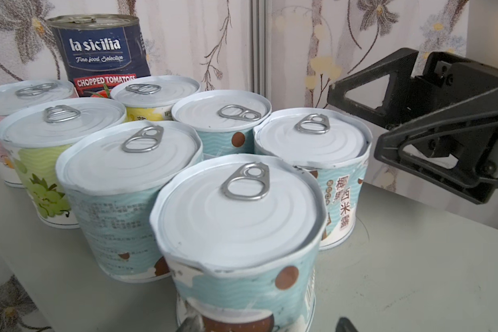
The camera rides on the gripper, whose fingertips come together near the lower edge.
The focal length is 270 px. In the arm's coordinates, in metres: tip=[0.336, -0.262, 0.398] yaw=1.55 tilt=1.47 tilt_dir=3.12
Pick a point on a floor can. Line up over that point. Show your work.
Floor can: at (240, 253)
Going straight down, the gripper lands at: (264, 326)
Error right in the image: about -0.008 m
Error up in the image: about 0.012 m
Image right, in the arm's axes = (cos(yaw), sin(yaw)) = (cos(1.55), sin(1.55)) = (0.021, 1.000)
Image up, in the arm's axes = (-sin(yaw), cos(yaw)) = (-1.000, 0.021)
Move = error right * image right + error up * image up = -0.008 * (0.021, 1.000) + 0.012 * (-1.000, 0.021) = (-0.012, -0.008) m
Target = tip + move = (0.336, -0.262) + (-0.012, -0.008) = (0.324, -0.270) m
Distance to move = sqrt((-0.012)^2 + (-0.008)^2) = 0.014 m
Lined up before moving (within 0.02 m)? 0.014 < 0.02, so yes
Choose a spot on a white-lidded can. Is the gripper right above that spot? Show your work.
White-lidded can: at (320, 140)
Going straight down, the gripper lands at: (264, 326)
Error right in the image: about 0.034 m
Error up in the image: about 0.095 m
Image right, in the arm's axes = (cos(yaw), sin(yaw)) = (cos(1.55), sin(1.55)) = (0.021, 1.000)
Image up, in the arm's axes = (-sin(yaw), cos(yaw)) = (-1.000, 0.021)
Move = error right * image right + error up * image up = 0.034 * (0.021, 1.000) + 0.095 * (-1.000, 0.021) = (-0.094, 0.036) m
Target = tip + move = (0.336, -0.262) + (-0.094, 0.036) = (0.242, -0.226) m
Distance to move = sqrt((-0.094)^2 + 0.036^2) = 0.101 m
Lined up (within 0.02 m)? 0.101 >= 0.02, so no
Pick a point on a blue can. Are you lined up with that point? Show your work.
Blue can: at (99, 41)
Going straight down, the gripper lands at: (264, 326)
Error right in the image: about -0.139 m
Error up in the image: about 0.195 m
Image right, in the arm's axes = (cos(yaw), sin(yaw)) = (cos(1.55), sin(1.55)) = (0.021, 1.000)
Image up, in the arm's axes = (-sin(yaw), cos(yaw)) = (-1.000, 0.021)
Move = error right * image right + error up * image up = -0.139 * (0.021, 1.000) + 0.195 * (-1.000, 0.021) = (-0.198, -0.135) m
Target = tip + move = (0.336, -0.262) + (-0.198, -0.135) = (0.138, -0.397) m
Distance to move = sqrt((-0.198)^2 + (-0.135)^2) = 0.240 m
Lined up (within 0.02 m)? 0.240 >= 0.02, so no
